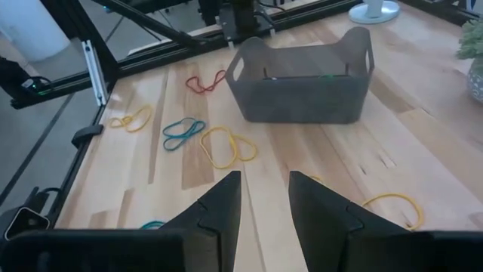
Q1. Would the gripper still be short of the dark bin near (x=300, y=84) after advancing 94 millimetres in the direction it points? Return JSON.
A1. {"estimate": true}

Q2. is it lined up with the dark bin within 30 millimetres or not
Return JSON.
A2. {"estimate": false}

